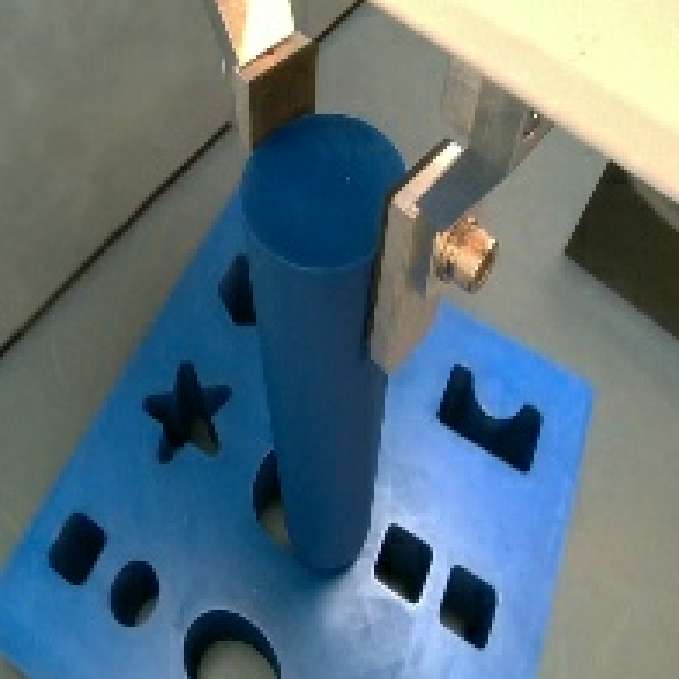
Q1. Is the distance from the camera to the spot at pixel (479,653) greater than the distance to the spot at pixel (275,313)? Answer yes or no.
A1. Yes.

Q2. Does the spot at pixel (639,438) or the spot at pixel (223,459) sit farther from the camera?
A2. The spot at pixel (639,438).

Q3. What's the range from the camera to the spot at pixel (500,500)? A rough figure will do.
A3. 11 inches.

